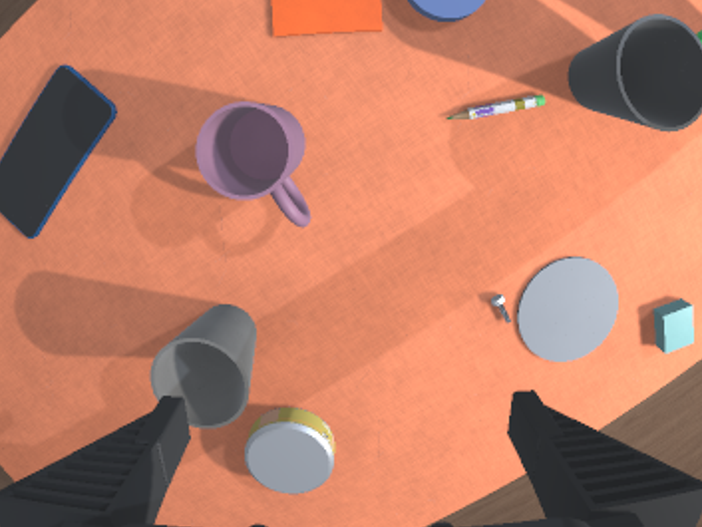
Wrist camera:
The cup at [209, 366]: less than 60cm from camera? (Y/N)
Y
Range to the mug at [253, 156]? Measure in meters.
Roughly 0.428m
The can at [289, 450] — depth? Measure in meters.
Roughly 0.468m
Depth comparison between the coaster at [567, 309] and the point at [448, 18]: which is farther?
The coaster at [567, 309]
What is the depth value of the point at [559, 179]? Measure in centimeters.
Roughly 43.6cm
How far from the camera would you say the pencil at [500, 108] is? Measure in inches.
Roughly 16.2in
